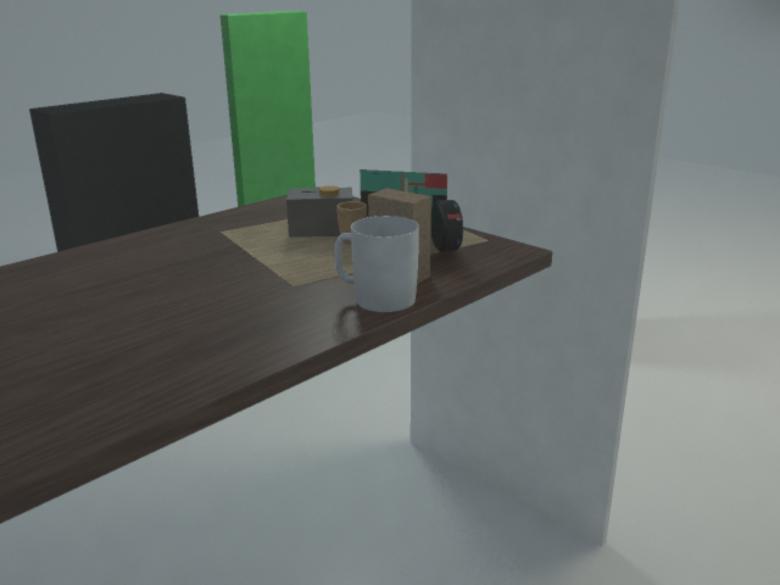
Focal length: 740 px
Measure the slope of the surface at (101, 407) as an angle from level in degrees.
0

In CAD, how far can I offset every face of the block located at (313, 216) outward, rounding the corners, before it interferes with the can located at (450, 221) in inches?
6

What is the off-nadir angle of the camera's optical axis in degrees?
67

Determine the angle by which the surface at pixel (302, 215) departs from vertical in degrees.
0

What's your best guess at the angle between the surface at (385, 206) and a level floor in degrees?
90

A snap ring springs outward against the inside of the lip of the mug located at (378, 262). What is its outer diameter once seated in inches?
4

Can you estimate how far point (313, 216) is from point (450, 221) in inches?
10

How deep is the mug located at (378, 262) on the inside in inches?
4

